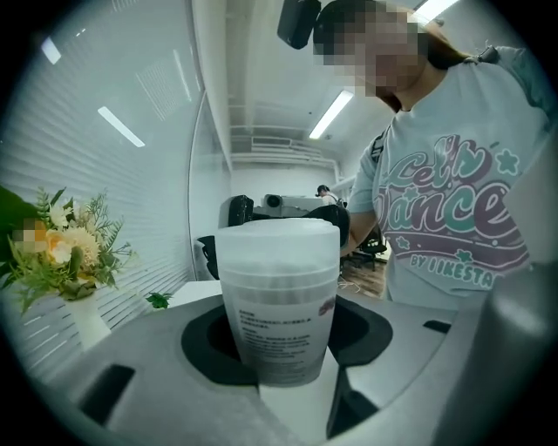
dist the lid seen at x=277, y=253 to the spot at x=376, y=115 (feet):
11
distance between the spot at x=195, y=308 and the spot at x=374, y=246 (feet):
10
farther from lens, the lid seen at x=277, y=253 or the spot at x=370, y=246:
spot at x=370, y=246
camera depth of the spot at x=260, y=157 (feet):
9
farther of the spot at x=166, y=192 and the spot at x=374, y=246:
spot at x=374, y=246
which farther the spot at x=357, y=277 or the spot at x=195, y=308:
spot at x=357, y=277
the spot at x=376, y=115 z-depth (feet):
6
